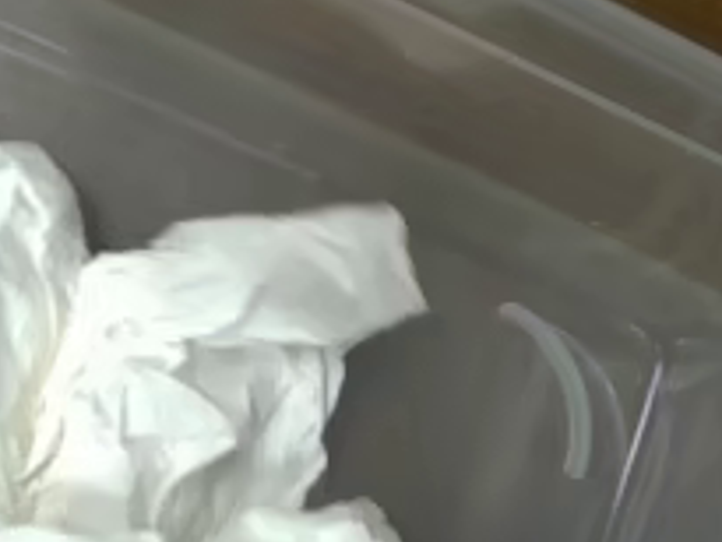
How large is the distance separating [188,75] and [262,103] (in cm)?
1.6

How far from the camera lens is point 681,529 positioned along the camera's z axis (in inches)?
9.66

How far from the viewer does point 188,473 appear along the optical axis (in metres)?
0.191

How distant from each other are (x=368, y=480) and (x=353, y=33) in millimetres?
90

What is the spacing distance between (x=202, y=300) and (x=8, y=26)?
2.77 inches

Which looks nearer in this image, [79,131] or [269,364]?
[269,364]

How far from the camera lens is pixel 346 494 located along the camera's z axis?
0.228 meters

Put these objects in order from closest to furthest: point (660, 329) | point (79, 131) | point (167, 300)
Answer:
point (167, 300) < point (79, 131) < point (660, 329)

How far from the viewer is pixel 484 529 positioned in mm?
234

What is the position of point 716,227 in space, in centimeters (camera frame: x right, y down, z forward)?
(7.6, -0.9, 25.1)

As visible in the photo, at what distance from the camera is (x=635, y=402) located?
241 millimetres

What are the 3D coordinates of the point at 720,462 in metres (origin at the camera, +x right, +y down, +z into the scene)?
(0.077, 0.041, 0.249)

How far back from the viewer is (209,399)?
0.645ft

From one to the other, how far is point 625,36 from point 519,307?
64 millimetres

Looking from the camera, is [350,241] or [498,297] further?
[498,297]

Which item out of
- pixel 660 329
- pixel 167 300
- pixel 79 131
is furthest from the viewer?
pixel 660 329

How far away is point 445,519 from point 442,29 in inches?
3.93

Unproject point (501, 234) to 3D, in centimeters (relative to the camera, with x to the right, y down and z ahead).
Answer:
(2.9, -0.7, 23.8)

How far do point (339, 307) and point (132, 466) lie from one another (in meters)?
0.045

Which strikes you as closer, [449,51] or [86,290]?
[86,290]

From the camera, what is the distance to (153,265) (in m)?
0.194

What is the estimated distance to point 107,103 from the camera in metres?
0.221

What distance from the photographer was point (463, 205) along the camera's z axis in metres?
0.236
